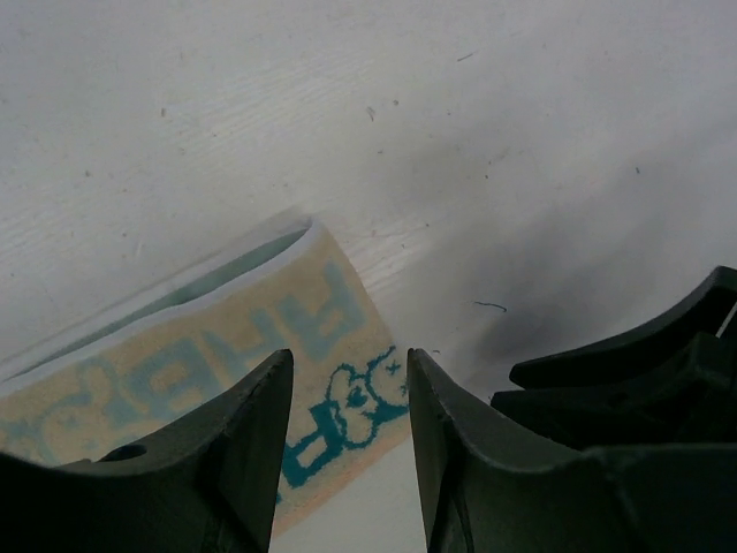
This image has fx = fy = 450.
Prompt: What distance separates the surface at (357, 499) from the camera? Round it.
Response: 28 cm

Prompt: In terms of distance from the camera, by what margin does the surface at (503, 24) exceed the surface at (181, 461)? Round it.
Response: 19 cm

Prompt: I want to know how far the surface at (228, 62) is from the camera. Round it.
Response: 21 cm

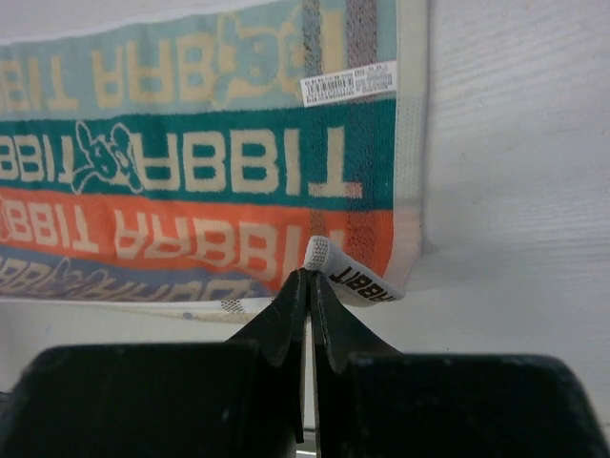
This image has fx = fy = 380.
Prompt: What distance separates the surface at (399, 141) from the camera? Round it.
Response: 21 cm

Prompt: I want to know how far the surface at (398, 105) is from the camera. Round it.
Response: 20 cm

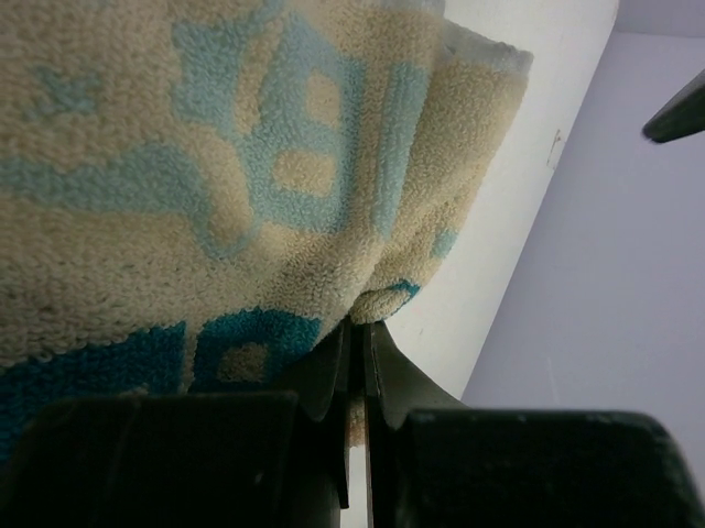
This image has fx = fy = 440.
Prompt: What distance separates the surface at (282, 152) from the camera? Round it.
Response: 9 cm

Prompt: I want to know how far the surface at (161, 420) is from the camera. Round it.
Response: 3 cm

